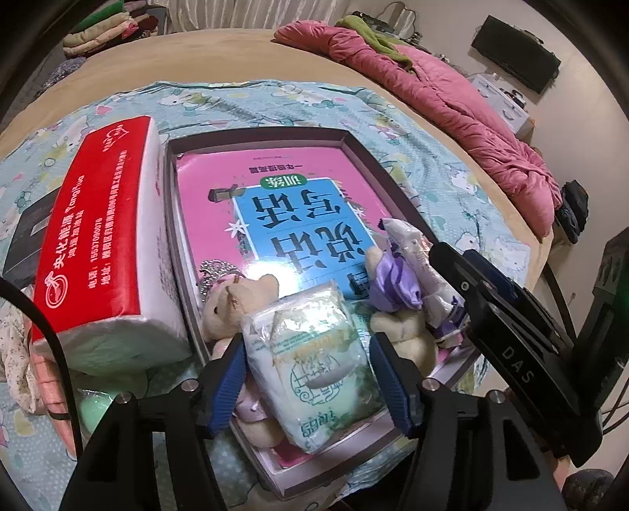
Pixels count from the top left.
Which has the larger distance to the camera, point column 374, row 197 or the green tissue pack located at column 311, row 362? point column 374, row 197
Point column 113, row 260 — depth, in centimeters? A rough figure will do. ~8 cm
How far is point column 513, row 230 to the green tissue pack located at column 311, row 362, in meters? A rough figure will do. ~0.53 m
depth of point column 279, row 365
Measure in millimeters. ~101 mm
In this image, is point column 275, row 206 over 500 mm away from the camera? no
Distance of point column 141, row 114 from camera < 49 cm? yes
